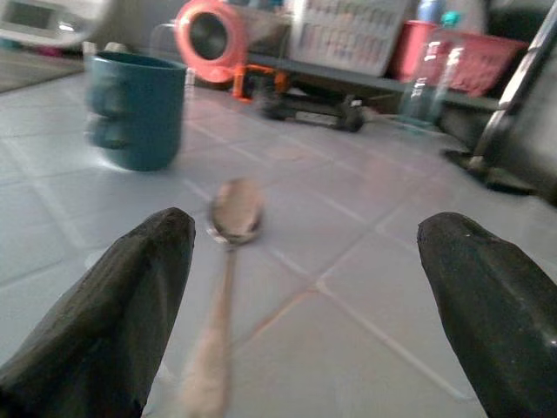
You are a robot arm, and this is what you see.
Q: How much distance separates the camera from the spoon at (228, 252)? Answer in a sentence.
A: The estimated depth of the spoon at (228, 252) from the camera is 22.2 centimeters.
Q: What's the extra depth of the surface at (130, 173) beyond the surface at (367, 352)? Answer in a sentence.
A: Subtracting the depth of the surface at (367, 352) from that of the surface at (130, 173) gives 12.8 centimeters.
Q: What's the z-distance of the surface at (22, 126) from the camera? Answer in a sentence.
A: From where the picture was taken, the surface at (22, 126) is about 35.7 centimeters away.
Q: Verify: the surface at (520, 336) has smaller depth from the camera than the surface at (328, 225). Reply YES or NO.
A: YES
